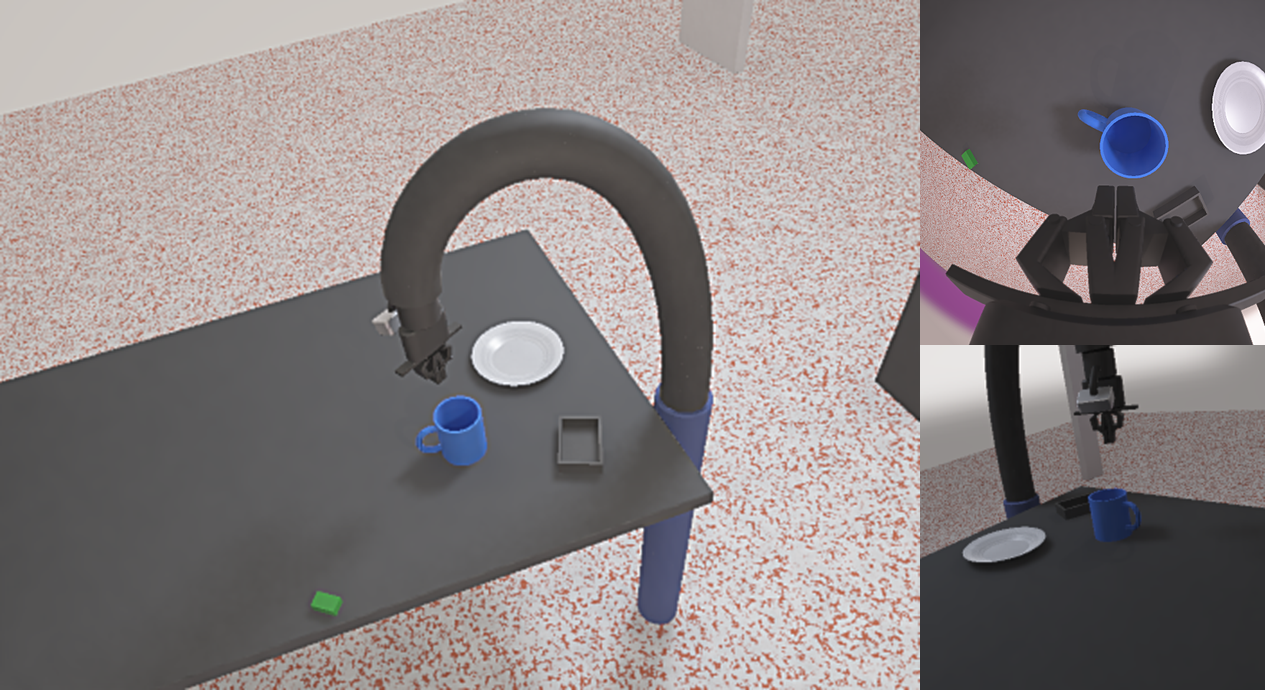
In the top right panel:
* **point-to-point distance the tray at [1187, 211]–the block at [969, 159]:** 445 millimetres
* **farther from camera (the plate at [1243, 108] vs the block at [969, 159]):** the block
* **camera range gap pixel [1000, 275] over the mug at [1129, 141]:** 1692 millimetres
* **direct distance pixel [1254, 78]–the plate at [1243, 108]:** 60 millimetres
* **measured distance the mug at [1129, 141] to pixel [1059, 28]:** 207 millimetres
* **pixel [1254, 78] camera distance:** 162 millimetres
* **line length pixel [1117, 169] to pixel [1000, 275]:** 2675 millimetres
